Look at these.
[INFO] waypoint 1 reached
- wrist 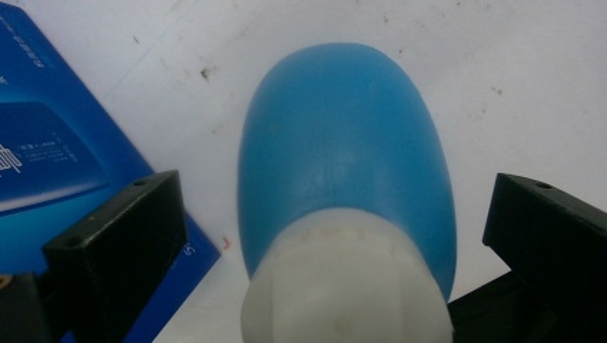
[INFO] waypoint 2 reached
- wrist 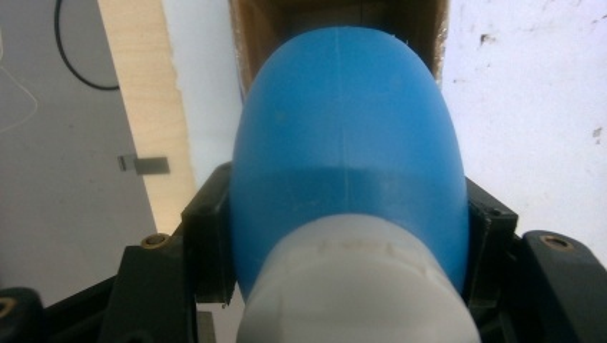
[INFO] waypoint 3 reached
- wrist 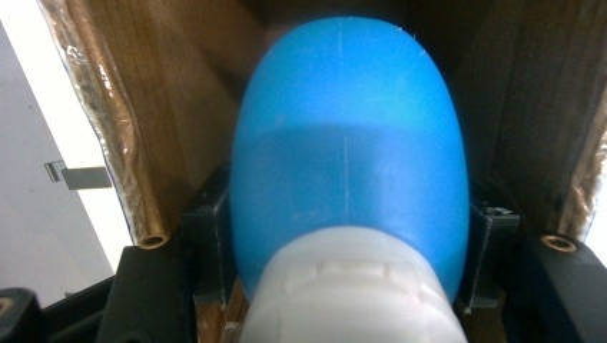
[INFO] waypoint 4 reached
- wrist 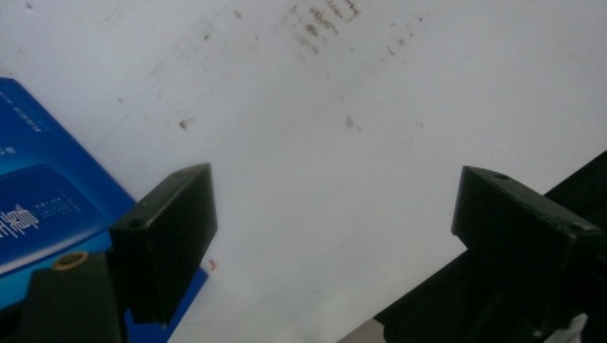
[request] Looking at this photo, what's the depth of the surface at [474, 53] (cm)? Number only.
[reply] 24.8
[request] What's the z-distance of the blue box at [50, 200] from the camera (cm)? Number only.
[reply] 21.6
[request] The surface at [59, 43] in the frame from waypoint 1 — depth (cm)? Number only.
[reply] 23.6
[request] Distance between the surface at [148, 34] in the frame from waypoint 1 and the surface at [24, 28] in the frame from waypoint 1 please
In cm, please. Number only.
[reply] 8.6
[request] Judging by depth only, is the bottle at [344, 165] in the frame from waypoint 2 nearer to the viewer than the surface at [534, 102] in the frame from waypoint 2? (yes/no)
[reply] Yes
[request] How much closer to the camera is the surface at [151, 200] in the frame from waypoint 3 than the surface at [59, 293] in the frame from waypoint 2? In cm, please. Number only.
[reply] 129.4
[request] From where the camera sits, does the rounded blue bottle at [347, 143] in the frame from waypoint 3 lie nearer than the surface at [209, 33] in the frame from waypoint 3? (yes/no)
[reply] Yes
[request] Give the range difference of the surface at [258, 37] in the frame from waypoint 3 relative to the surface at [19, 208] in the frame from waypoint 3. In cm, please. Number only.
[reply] -93.5
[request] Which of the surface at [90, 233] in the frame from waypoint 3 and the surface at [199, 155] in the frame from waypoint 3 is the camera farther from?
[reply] surface at [90, 233] in the frame from waypoint 3
